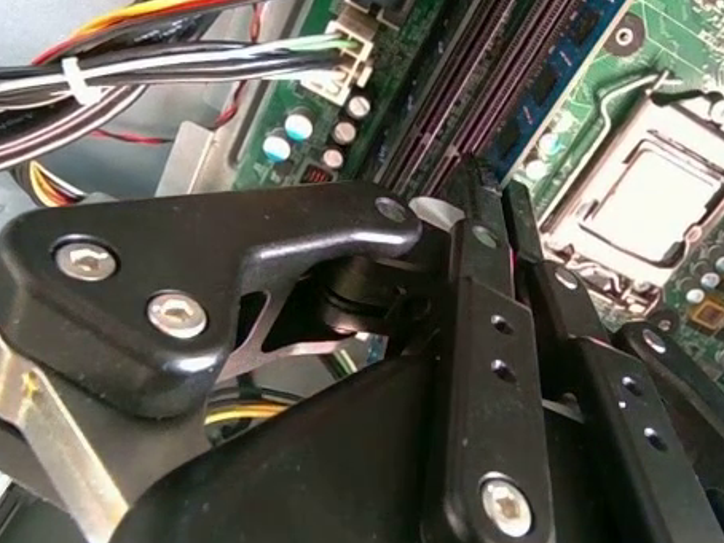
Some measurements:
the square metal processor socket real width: 5.6 cm
